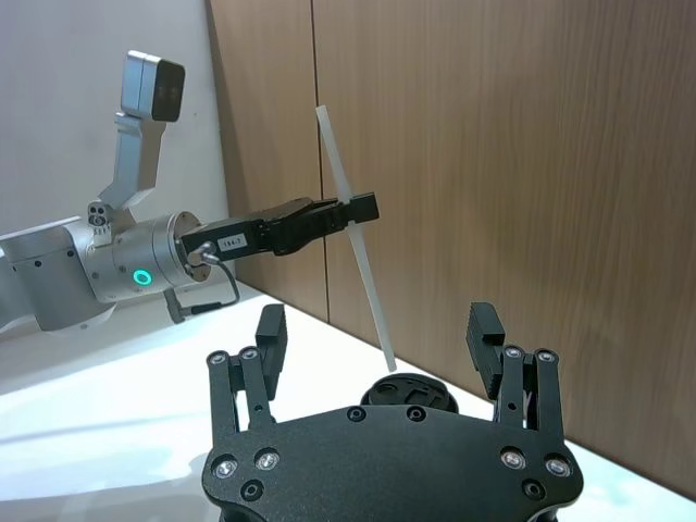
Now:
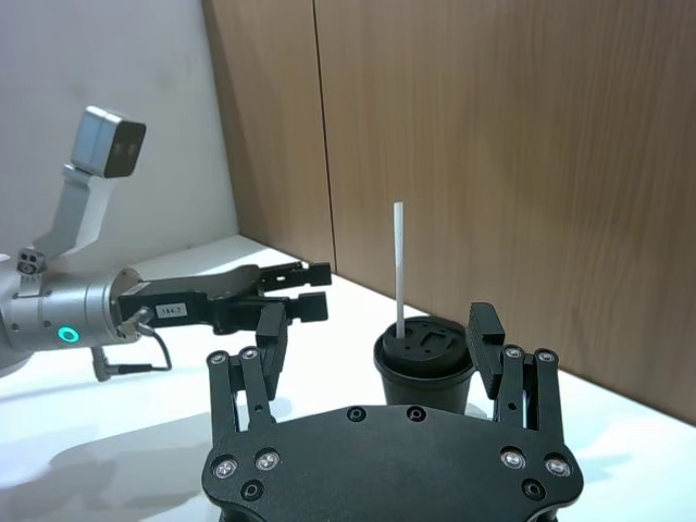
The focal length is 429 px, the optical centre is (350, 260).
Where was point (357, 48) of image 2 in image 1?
[353, 115]
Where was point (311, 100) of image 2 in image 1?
[310, 159]
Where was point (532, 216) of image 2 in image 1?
[512, 278]
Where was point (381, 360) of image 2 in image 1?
hidden
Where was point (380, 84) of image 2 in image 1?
[373, 148]
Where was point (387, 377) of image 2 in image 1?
hidden
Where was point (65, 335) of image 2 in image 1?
moved
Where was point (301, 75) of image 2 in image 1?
[301, 135]
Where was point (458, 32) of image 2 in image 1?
[444, 108]
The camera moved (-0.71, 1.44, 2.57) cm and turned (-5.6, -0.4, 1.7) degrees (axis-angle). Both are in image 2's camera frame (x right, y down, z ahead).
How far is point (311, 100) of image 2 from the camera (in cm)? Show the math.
Same point in image 1: (310, 159)
Lens distortion: small
Without the rotation = (310, 159) rotated by (5.6, 0.4, -1.7) degrees = (308, 115)
Parallax in y = 115 - 100 = 15 px
Pixels from centre = 115 - 260 = -145 px
Depth = (focal length × move down - pixels from centre × move ahead) / parallax = (429 × 1.44 - (-145) × 2.57) / 15 = (617.76 - (-372.65)) / 15 = 990.41 / 15 = 66.0 cm
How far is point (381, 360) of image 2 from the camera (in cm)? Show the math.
Same point in image 1: hidden, so can't triangulate
Estimated depth ≈ 36.5 cm
